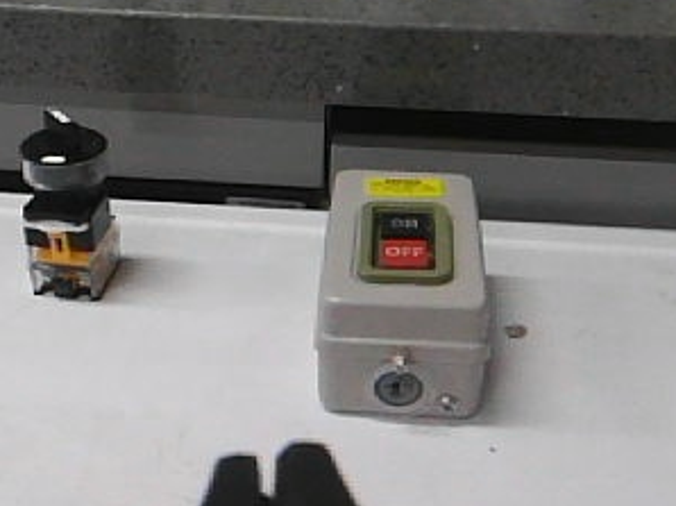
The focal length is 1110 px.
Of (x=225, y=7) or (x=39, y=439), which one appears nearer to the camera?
(x=39, y=439)

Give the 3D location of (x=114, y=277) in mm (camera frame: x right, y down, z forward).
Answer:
(-94, 11, 463)

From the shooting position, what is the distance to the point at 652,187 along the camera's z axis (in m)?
0.500

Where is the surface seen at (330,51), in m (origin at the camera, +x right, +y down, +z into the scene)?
(-0.003, -0.086, 0.470)

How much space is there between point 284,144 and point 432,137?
0.067 meters

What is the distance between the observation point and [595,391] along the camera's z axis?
1.321ft

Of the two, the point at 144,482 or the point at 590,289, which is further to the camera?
the point at 590,289

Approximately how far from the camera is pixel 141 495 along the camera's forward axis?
35.2 cm

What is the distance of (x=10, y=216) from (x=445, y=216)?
0.710 ft

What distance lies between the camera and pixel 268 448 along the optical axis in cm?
37.2

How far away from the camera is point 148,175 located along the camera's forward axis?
20.54 inches

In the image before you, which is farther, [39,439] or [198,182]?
[198,182]

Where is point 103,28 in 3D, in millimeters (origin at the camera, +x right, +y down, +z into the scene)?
(-101, -97, 473)

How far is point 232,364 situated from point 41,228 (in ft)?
0.304

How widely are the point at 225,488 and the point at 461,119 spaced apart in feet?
1.322

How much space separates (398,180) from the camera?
43.4cm

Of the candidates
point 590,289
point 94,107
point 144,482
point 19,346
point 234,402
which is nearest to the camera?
point 144,482

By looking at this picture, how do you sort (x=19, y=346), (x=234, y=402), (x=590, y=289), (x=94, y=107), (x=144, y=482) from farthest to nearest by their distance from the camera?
(x=94, y=107) > (x=590, y=289) > (x=19, y=346) > (x=234, y=402) > (x=144, y=482)

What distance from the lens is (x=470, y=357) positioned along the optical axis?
1.212ft

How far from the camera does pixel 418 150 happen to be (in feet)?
1.637

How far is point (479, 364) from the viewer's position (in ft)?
1.220

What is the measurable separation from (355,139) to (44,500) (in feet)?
0.729

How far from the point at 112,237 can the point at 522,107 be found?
0.181 meters
